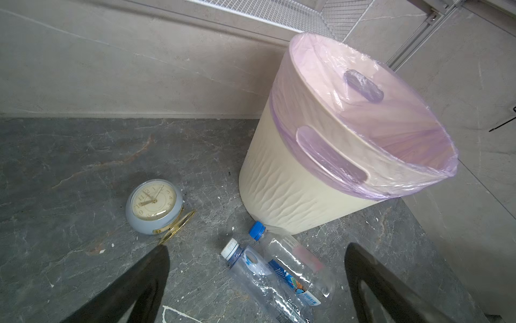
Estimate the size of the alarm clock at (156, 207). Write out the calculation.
Actual size ≈ 8.4 cm
Edge pixels: (128, 199), (179, 214)
Apparent size = √((179 - 128)² + (214 - 199)²) = 53 px
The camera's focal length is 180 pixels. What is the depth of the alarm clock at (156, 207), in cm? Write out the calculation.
Depth = focal length · actual size / apparent size = 180 · 8.4 / 53 = 28.5 cm
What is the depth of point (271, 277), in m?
0.304
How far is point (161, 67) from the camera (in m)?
0.397
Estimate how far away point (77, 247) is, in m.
0.279
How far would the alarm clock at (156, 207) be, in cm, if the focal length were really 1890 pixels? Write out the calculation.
Depth = focal length · actual size / apparent size = 1890 · 8.4 / 53 = 299.5 cm
